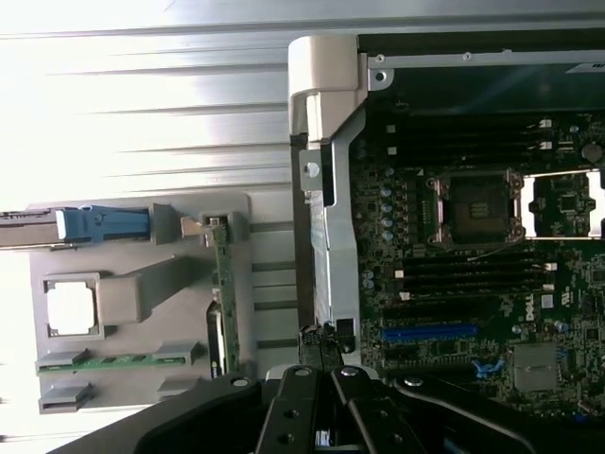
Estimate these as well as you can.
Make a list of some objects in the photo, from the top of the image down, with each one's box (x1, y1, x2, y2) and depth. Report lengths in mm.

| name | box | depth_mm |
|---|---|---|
| open computer chassis | [289, 29, 605, 425] | 359 |
| green motherboard | [350, 112, 605, 421] | 361 |
| gray component tray | [29, 191, 256, 410] | 371 |
| green RAM module | [38, 354, 186, 373] | 351 |

